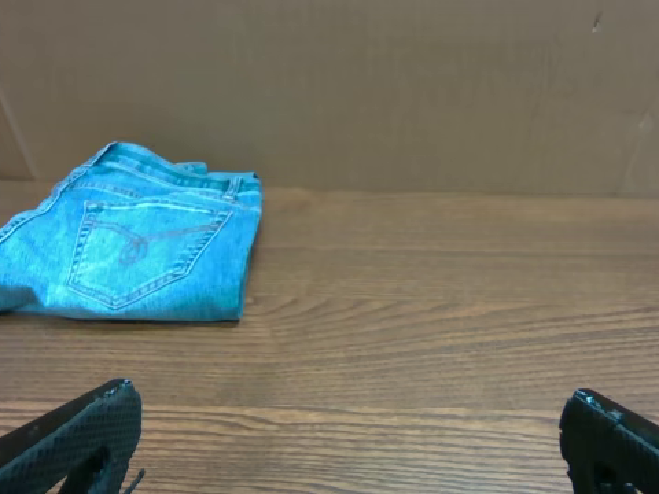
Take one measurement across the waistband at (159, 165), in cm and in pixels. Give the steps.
True span ~ 19.4 cm
Edges: (99, 151), (259, 190)
Span in the image = sqrt((259 - 99)**2 + (190 - 151)**2) = 165 px
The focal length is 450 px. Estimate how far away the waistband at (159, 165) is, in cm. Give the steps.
Depth = focal length * true span / span in the image = 450 * 19.4 / 165 = 52.9 cm
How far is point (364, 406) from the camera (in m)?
0.303
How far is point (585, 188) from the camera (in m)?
0.626
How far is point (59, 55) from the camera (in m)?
0.529
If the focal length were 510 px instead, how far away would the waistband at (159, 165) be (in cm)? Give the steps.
Depth = focal length * true span / span in the image = 510 * 19.4 / 165 = 60.0 cm
